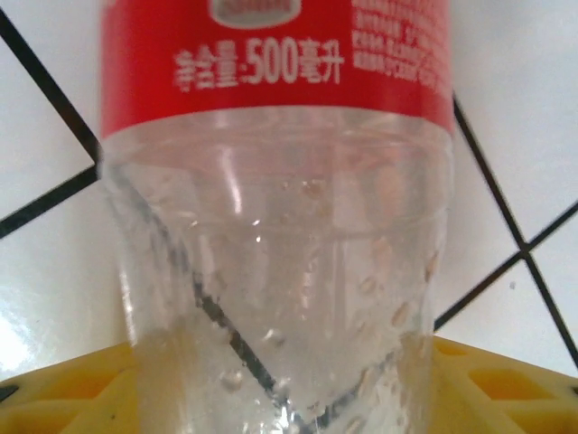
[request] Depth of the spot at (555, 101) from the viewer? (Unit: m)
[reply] around 0.129 meters
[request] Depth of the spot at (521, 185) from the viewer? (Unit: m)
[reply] around 0.128 meters
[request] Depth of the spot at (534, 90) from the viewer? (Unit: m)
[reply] around 0.126 meters
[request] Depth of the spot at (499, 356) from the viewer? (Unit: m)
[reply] around 0.075 meters
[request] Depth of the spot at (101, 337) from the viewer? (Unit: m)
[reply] around 0.096 meters
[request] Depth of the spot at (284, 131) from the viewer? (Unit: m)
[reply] around 0.094 meters
